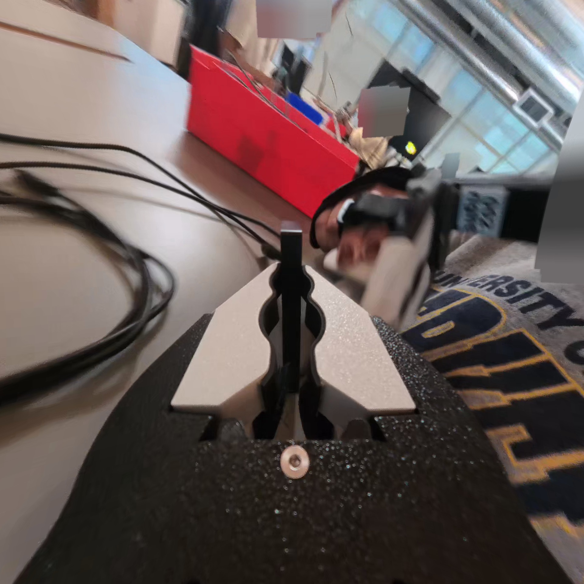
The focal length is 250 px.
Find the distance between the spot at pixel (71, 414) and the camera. Depth: 10.9 centimeters.
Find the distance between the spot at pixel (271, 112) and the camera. Depth: 34.3 centimeters.
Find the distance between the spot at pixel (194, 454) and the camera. Depth: 5.1 centimeters.
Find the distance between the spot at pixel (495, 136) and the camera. Depth: 499.6 centimeters.
